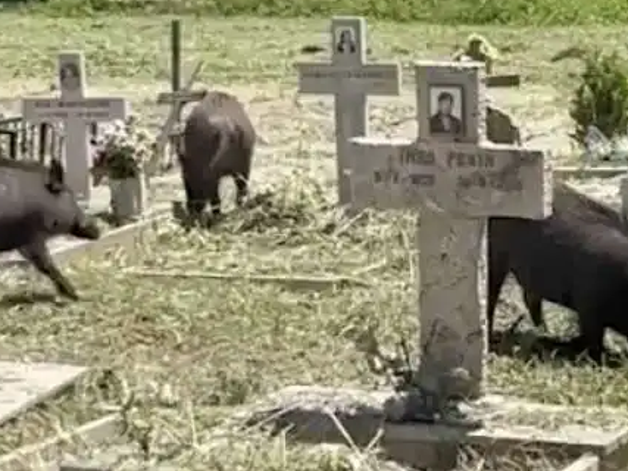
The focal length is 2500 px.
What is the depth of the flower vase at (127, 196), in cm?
1521.9
